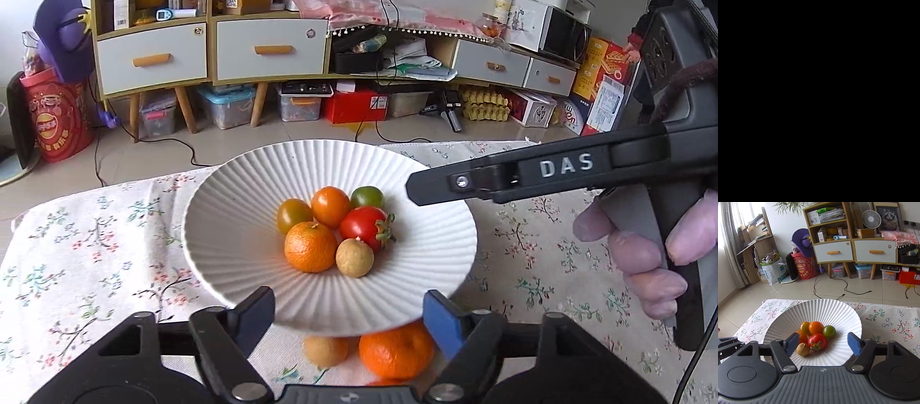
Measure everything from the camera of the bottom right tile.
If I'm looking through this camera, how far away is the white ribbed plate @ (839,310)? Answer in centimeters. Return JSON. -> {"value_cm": 25.8}
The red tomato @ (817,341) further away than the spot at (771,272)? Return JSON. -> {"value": false}
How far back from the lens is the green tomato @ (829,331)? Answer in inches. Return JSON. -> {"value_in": 8.4}
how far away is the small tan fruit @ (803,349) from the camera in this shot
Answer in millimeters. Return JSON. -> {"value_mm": 195}
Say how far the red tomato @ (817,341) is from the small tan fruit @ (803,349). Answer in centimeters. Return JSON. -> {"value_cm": 3.0}
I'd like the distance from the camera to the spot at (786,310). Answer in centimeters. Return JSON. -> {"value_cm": 29.4}
